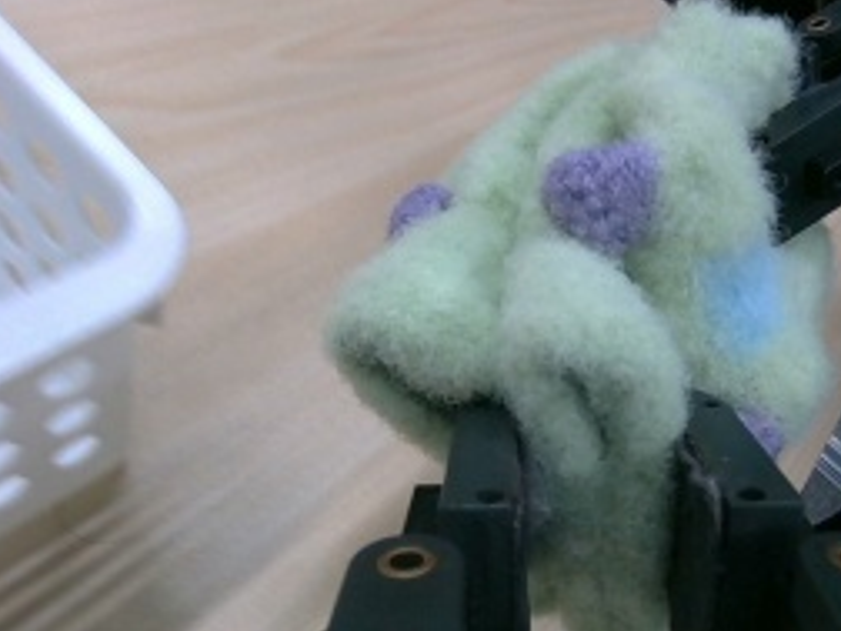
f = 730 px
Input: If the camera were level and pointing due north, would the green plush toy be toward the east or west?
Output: East.
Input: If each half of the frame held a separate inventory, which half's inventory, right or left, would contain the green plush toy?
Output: Right.
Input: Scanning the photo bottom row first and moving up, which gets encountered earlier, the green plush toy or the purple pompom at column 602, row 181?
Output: The green plush toy.
